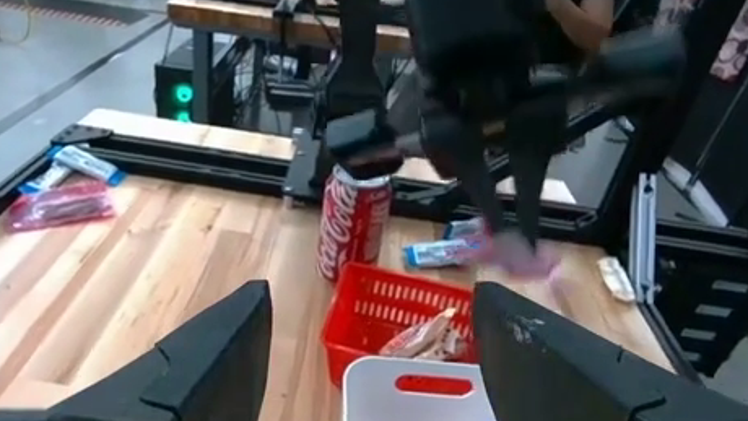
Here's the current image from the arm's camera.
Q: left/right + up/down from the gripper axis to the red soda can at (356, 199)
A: right by 1.4 cm; down by 9.7 cm
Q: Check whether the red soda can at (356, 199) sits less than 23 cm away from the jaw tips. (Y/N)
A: N
